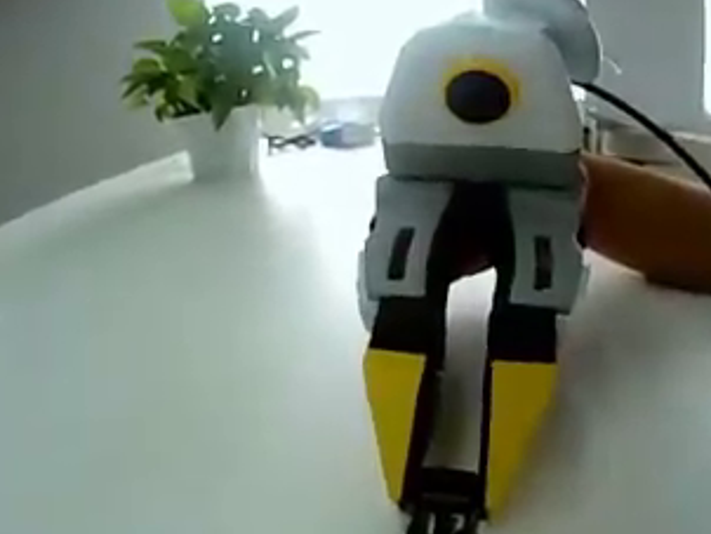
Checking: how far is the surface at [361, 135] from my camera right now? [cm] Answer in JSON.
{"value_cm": 122.3}

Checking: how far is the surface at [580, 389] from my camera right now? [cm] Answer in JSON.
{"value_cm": 20.1}

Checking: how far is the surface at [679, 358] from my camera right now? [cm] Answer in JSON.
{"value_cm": 21.3}

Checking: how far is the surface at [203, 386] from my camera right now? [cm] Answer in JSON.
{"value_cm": 23.2}

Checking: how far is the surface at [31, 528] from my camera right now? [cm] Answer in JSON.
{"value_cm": 14.6}

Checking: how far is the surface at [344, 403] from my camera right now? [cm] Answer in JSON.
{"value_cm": 20.9}

